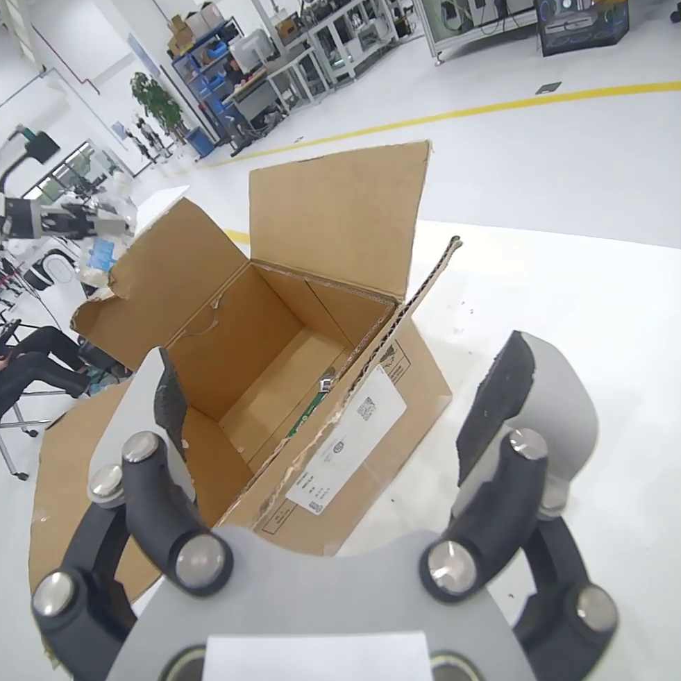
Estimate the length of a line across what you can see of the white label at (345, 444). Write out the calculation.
Physical size ≈ 13.1 cm
Edges: (298, 504), (393, 384)
Size in pixels = sqrt((393 - 298)^2 + (504 - 384)^2) = 153 px
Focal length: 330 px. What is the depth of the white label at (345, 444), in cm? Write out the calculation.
Depth = focal length * physical size / size in pixels = 330 * 13.1 / 153 = 28.3 cm
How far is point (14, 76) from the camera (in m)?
5.208
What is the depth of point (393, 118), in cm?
272.0
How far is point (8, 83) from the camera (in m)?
5.208
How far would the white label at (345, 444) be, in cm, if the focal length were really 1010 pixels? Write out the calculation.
Depth = focal length * physical size / size in pixels = 1010 * 13.1 / 153 = 86.5 cm
